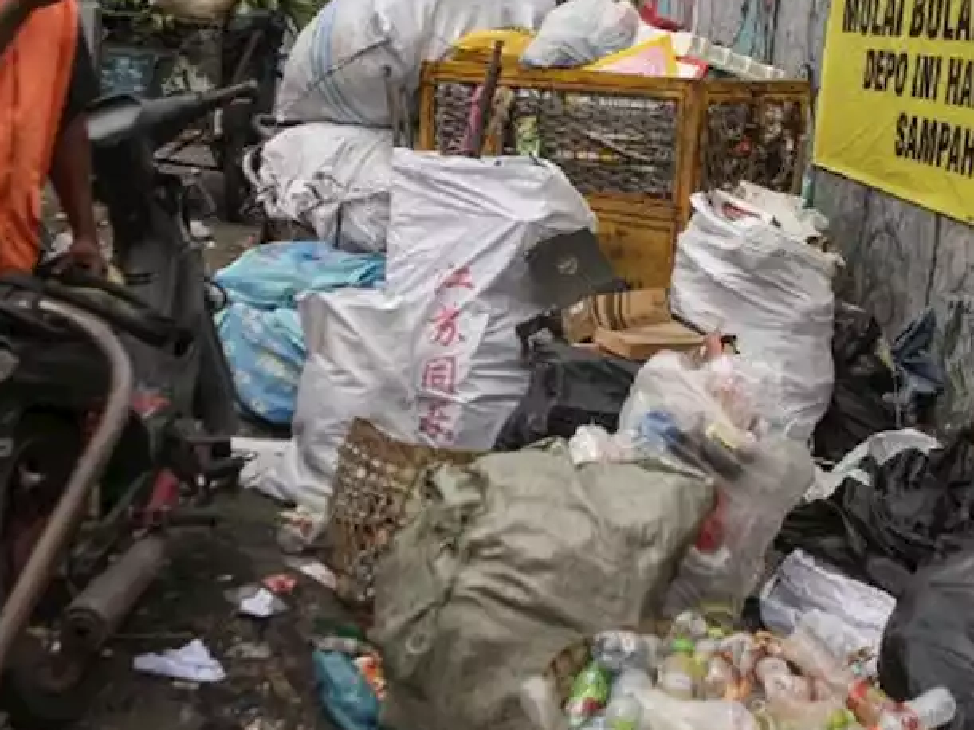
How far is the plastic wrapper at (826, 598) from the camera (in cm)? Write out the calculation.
Opposite edges: (762, 584), (884, 630)
Physical span ~ 30.4 cm
Span in pixels = sqrt((884 - 762)**2 + (630 - 584)**2) = 130 px
Focal length ~ 1420 px
Depth = focal length * physical span / span in pixels = 1420 * 30.4 / 130 = 332.1 cm
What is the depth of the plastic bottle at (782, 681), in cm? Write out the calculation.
Opposite edges: (756, 678), (806, 679)
Physical span ~ 8.9 cm
Span in pixels = sqrt((806 - 756)**2 + (679 - 678)**2) = 50 px
Depth = focal length * physical span / span in pixels = 1420 * 8.9 / 50 = 252.8 cm
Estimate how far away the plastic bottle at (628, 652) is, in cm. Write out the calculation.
Opposite edges: (589, 652), (657, 651)
Physical span ~ 12.1 cm
Span in pixels = sqrt((657 - 589)**2 + (652 - 651)**2) = 68 px
Depth = focal length * physical span / span in pixels = 1420 * 12.1 / 68 = 252.7 cm
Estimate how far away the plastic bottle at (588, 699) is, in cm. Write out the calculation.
Opposite edges: (598, 665), (578, 726)
Physical span ~ 11.1 cm
Span in pixels = sqrt((598 - 578)**2 + (726 - 665)**2) = 64 px
Depth = focal length * physical span / span in pixels = 1420 * 11.1 / 64 = 246.3 cm
